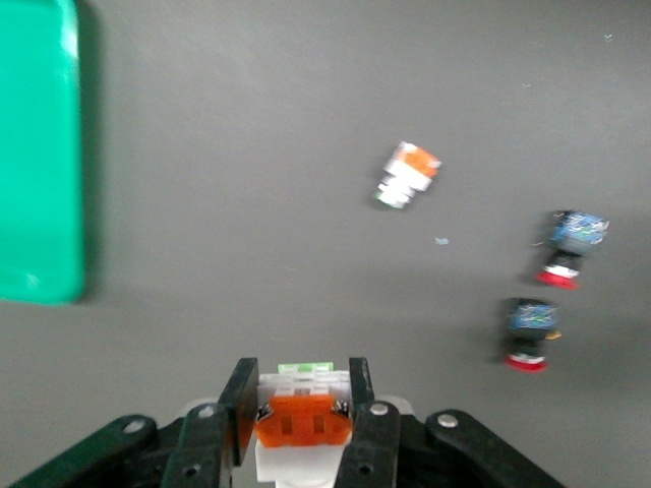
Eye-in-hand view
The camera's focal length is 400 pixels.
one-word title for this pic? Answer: Gripper
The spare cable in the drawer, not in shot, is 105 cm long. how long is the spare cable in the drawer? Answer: The spare cable is 105 cm long.
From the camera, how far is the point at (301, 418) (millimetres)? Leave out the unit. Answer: 142
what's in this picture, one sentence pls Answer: A black two-fingered gripper is at an orange and white piece, with three more small colourful pieces and part of a green tray on a grey surface.
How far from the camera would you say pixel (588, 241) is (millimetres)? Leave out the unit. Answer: 391
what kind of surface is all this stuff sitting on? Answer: It's a plain, flat grey surface.
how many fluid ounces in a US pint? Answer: 16 US fluid ounces
